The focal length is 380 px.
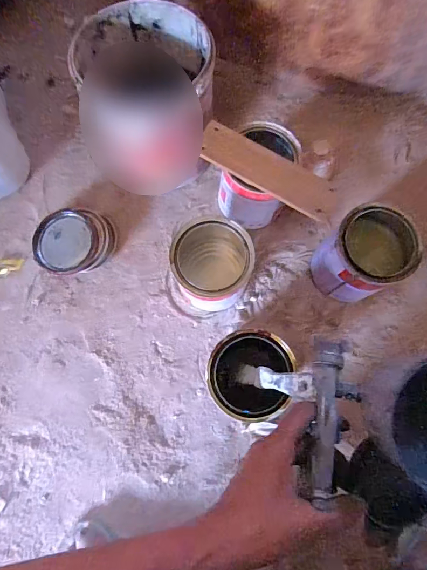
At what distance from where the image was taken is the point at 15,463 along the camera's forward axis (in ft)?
1.832

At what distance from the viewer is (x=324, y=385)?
318mm

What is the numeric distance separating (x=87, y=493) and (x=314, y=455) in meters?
0.392

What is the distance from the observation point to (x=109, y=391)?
57.9 centimetres

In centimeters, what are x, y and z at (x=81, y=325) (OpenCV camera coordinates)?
(-21.1, 6.5, 60.2)

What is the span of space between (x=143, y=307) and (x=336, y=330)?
0.309 meters

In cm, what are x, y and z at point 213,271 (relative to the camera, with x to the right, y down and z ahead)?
(0.0, -2.2, 60.4)

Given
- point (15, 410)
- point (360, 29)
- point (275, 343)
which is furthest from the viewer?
point (15, 410)

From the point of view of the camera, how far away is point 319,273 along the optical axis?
59.8 centimetres

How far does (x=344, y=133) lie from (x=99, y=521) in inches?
27.85

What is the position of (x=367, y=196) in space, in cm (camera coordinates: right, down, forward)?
(26.1, -15.0, 63.7)

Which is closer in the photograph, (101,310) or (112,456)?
(112,456)

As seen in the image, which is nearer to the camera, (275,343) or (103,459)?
(275,343)

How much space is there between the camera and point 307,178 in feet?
1.964

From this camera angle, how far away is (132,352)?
595mm

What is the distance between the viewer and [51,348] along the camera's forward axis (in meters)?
0.595

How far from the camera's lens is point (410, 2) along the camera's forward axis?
466 mm

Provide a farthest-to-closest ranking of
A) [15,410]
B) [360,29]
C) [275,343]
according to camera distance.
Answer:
[15,410], [360,29], [275,343]

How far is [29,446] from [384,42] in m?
0.779

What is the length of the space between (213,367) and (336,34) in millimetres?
501

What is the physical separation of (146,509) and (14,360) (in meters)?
0.303

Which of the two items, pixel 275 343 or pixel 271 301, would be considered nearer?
pixel 275 343

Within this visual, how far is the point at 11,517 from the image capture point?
539 mm
